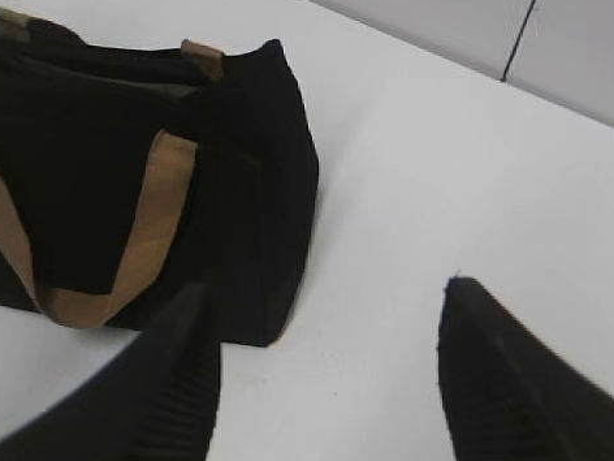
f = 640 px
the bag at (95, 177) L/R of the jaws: Left
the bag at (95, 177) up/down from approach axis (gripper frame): 7.2 cm down
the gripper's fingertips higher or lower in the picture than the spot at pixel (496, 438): Higher
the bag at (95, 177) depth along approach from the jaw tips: 25.7 cm
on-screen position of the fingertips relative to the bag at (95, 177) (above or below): Below
